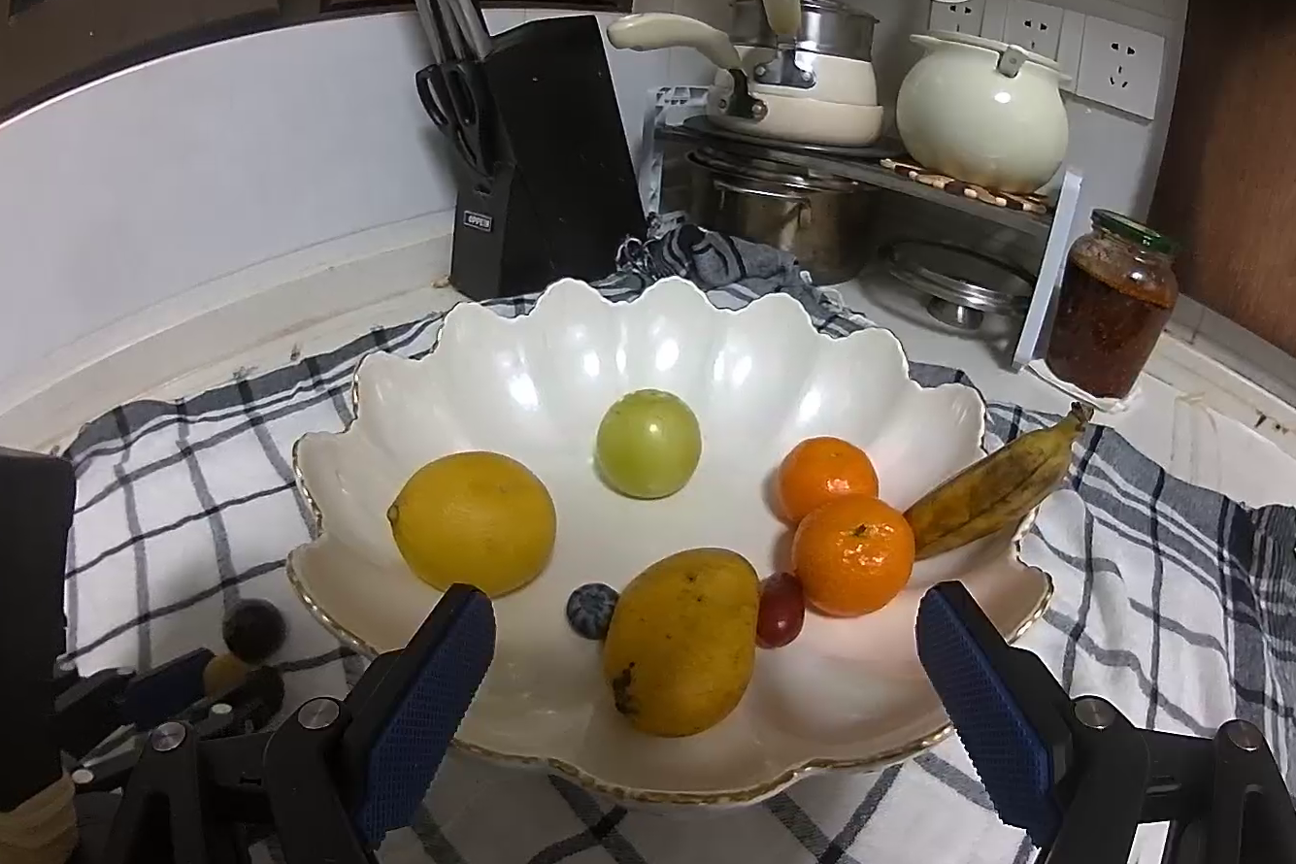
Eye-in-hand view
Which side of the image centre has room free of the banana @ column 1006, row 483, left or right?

Left.

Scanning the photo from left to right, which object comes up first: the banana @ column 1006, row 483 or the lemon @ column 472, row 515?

The lemon.

